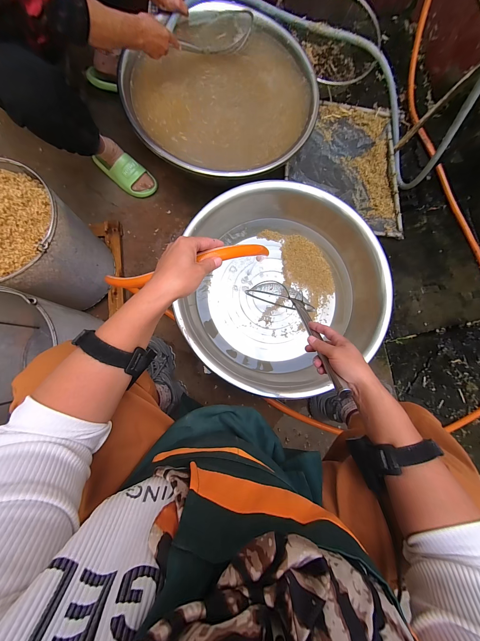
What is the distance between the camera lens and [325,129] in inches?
39.37

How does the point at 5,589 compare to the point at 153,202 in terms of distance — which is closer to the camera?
the point at 5,589

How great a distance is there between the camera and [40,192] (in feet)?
1.776

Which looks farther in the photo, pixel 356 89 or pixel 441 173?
pixel 356 89

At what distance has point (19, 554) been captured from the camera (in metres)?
0.156

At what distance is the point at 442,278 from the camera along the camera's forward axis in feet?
3.120

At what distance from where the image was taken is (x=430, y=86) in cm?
105.0

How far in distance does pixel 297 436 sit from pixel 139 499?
70.5 cm

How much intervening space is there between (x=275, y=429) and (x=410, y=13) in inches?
76.19

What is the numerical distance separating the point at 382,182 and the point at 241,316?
86.9 cm

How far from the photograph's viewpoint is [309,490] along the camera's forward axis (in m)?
0.385

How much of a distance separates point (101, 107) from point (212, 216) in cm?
75.2

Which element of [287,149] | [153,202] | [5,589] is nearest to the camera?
[5,589]

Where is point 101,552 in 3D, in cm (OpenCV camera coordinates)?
(-9.7, 16.3, 16.2)

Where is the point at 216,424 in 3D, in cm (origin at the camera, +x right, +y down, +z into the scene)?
(-5.1, 22.9, 51.0)

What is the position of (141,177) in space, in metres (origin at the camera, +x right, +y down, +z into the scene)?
(-0.364, -0.524, 0.850)

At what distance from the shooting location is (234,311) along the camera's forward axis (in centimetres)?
83.7

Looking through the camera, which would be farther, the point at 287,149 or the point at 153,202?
the point at 153,202

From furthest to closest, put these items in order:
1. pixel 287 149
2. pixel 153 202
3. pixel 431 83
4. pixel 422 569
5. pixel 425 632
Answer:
pixel 431 83
pixel 153 202
pixel 287 149
pixel 422 569
pixel 425 632

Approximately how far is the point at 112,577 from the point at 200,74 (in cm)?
118.4

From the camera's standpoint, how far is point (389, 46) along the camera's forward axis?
3.451 feet

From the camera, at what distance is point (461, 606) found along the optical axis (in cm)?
21.0

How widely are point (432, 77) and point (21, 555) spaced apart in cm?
182.6
